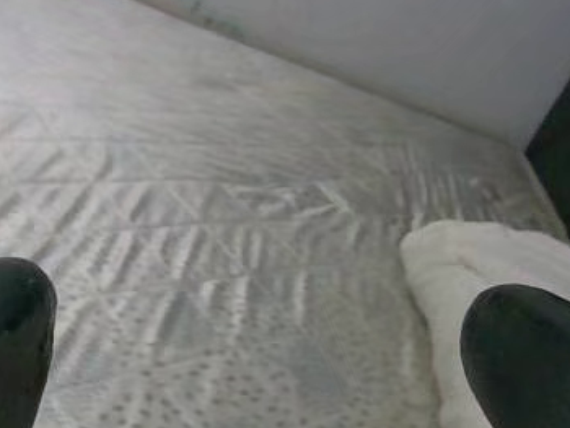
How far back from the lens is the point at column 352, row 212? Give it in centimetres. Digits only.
101.3

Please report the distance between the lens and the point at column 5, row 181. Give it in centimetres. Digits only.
73.5

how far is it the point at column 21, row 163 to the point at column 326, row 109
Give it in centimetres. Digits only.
70.6

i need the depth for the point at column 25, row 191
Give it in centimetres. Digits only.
73.4

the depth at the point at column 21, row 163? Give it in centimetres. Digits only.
77.9

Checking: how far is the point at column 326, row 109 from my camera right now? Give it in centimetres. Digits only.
134.6

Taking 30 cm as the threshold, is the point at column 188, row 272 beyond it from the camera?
Yes

